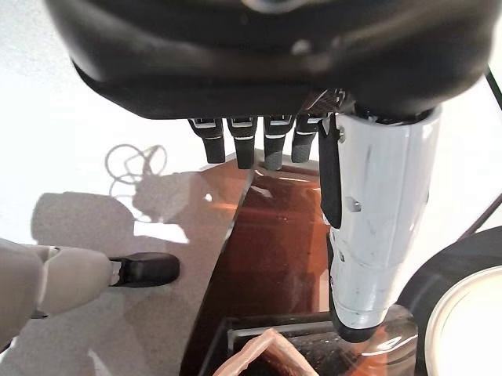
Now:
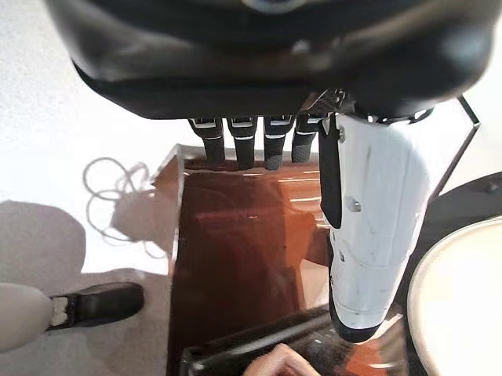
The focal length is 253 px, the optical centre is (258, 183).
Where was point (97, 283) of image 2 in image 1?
[143, 250]
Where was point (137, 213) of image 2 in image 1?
[184, 195]
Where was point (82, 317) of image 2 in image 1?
[130, 279]
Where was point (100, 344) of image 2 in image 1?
[137, 303]
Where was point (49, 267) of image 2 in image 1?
[107, 229]
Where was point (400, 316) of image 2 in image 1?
[415, 336]
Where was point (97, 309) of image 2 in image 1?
[142, 274]
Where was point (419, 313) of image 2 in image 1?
[434, 338]
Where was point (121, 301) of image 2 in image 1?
[161, 270]
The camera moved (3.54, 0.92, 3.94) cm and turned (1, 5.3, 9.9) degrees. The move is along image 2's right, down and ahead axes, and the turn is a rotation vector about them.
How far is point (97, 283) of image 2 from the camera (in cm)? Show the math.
In image 1: (143, 250)
Lens distortion: small
Without the rotation = (143, 250) rotated by (-1, -5.3, -9.9) degrees = (127, 280)
Disparity in x = 127 - 97 = 30 px
Pixels from centre = 127 - 258 = -131 px
Depth = (focal length * move right - pixels from centre * move ahead) / disparity = (253 * 3.54 - (-131) * 3.94) / 30 = (895.62 - (-516.14)) / 30 = 1411.76 / 30 = 47.1 cm
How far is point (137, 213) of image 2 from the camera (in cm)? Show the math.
In image 1: (184, 195)
Lens distortion: small
Without the rotation = (184, 195) rotated by (-1, -5.3, -9.9) degrees = (162, 215)
Disparity in x = 162 - 137 = 25 px
Pixels from centre = 162 - 258 = -96 px
Depth = (focal length * move right - pixels from centre * move ahead) / disparity = (253 * 3.54 - (-96) * 3.94) / 25 = (895.62 - (-378.24)) / 25 = 1273.86 / 25 = 51.0 cm
